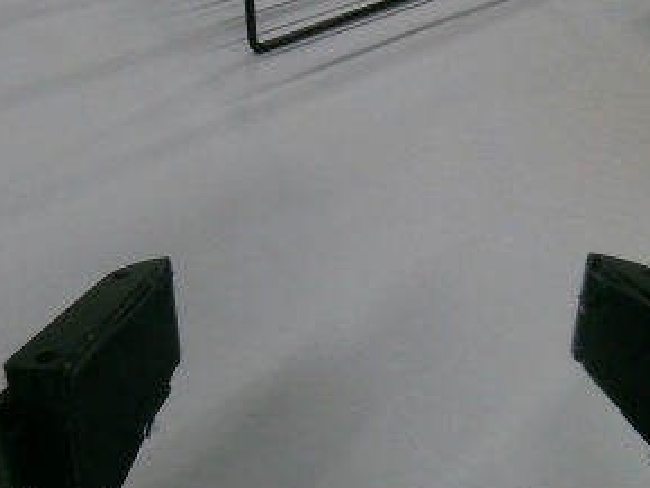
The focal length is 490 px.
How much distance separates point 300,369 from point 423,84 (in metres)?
0.151

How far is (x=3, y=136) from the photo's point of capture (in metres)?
0.193

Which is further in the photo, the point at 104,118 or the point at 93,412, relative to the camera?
the point at 104,118

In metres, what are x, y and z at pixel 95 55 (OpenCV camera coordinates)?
(-0.107, -0.088, 0.228)

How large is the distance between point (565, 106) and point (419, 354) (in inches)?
5.86

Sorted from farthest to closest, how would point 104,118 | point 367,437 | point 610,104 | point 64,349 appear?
1. point 610,104
2. point 104,118
3. point 367,437
4. point 64,349

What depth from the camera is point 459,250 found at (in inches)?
6.79

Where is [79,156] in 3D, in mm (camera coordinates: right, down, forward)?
(-95, -34, 189)

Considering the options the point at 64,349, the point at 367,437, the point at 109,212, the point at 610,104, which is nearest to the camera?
the point at 64,349

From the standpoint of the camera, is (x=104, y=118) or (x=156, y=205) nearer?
(x=156, y=205)

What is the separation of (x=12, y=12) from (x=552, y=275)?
0.278 metres

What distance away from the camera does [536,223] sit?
0.182m

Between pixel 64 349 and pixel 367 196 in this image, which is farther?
pixel 367 196

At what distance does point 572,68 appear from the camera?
0.245 m

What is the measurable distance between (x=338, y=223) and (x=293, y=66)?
9.6 centimetres

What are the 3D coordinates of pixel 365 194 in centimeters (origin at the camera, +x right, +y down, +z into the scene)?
(1.5, -1.9, 18.6)

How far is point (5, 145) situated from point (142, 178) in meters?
0.058

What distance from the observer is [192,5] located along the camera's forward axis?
0.842 feet

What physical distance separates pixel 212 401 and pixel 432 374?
0.064 meters

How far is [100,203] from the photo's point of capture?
0.576ft

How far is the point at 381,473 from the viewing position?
12.7 cm

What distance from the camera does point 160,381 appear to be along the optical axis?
87 mm

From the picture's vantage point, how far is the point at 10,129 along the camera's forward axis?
0.641 ft
